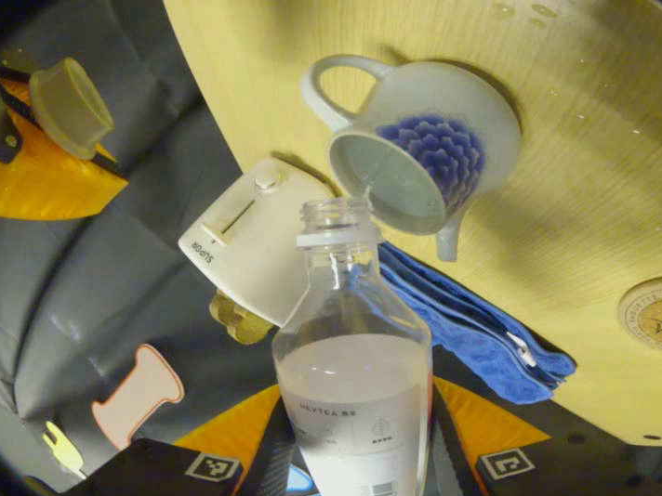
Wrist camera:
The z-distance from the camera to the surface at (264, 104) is 27.2 cm.
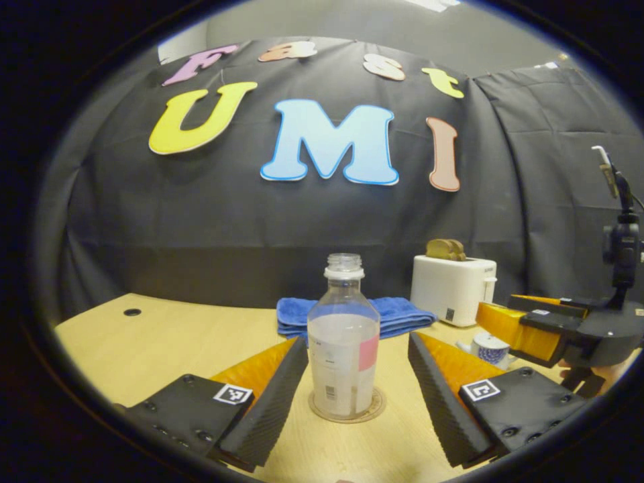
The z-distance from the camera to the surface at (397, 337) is 35.5 cm.
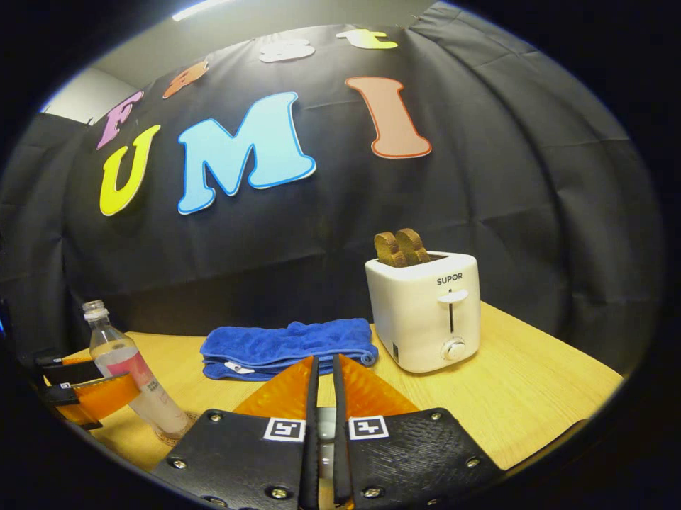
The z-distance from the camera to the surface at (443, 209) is 48.9 cm.
